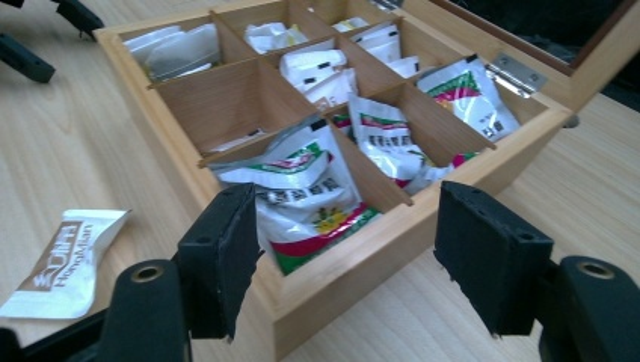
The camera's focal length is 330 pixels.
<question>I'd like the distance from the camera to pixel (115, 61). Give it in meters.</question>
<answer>Approx. 0.199 meters.</answer>
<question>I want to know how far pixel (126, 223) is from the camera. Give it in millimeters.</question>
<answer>Approx. 213 millimeters.</answer>
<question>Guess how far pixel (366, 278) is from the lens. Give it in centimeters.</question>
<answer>Approx. 16.1 centimeters.</answer>
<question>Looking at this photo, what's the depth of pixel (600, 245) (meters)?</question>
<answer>Approx. 0.239 meters.</answer>
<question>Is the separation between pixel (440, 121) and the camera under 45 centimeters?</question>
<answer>Yes.</answer>
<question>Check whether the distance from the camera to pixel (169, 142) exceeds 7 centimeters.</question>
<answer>Yes.</answer>
